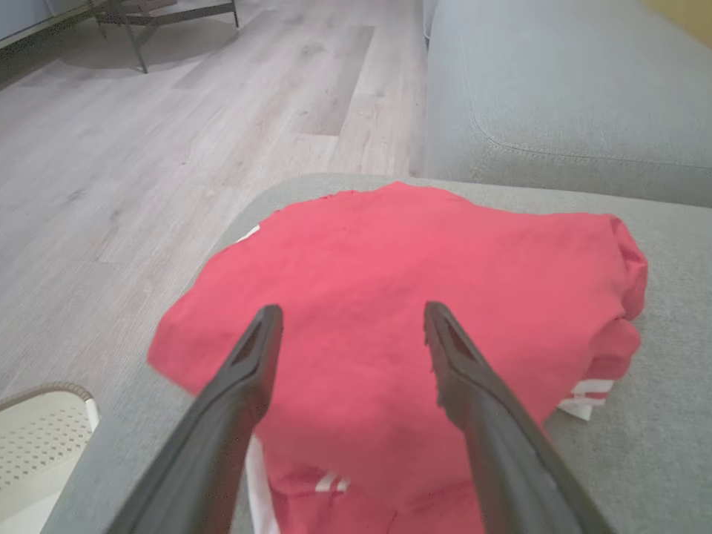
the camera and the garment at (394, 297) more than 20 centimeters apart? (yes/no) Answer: No.
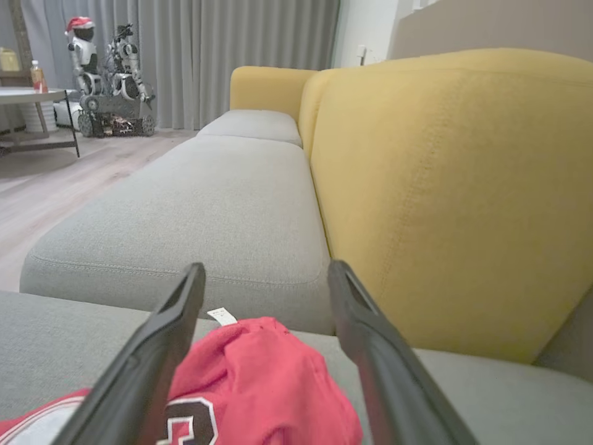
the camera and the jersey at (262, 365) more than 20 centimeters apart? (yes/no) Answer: Yes.
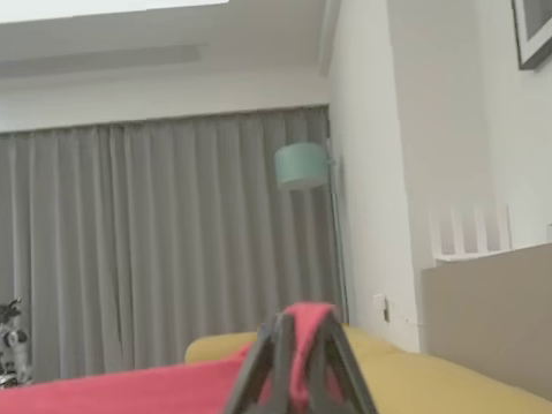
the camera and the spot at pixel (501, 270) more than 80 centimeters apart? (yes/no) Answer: Yes.
